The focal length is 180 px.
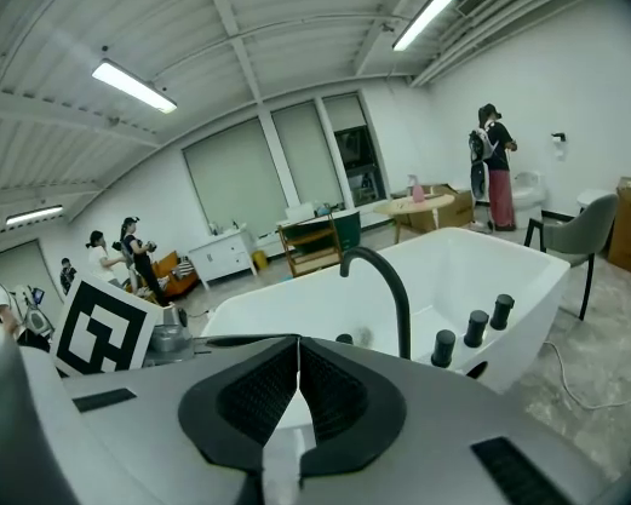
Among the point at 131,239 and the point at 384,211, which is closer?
the point at 384,211

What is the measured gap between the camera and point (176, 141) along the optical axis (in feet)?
8.031

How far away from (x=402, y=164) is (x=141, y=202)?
5004 millimetres

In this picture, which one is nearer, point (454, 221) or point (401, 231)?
point (454, 221)

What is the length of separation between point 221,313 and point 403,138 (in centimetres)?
375.5

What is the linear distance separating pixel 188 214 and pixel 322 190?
2485 mm

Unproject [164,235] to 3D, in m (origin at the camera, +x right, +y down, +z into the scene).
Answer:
(-2.891, -0.315, 2.872)

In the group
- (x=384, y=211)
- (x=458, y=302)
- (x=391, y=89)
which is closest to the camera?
(x=458, y=302)

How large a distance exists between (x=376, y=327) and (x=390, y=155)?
305.8 centimetres

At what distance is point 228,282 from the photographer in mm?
2794

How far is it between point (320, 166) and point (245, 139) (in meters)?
1.387

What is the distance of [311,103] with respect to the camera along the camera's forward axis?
8.850 ft

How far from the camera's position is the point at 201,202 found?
114.08 inches

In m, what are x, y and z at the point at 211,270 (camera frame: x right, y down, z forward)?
(-1.682, 0.303, 2.710)

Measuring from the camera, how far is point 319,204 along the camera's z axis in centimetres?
221.5

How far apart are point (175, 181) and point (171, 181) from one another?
3.13 inches

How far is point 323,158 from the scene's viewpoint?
301.1 centimetres

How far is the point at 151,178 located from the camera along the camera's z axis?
2.546 m

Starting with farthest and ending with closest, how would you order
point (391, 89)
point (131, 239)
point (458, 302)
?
point (391, 89)
point (131, 239)
point (458, 302)

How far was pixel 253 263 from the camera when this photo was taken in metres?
2.911

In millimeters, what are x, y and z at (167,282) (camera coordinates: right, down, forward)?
(-2417, 515, 2483)

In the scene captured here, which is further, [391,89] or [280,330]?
[391,89]

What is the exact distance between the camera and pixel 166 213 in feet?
9.108
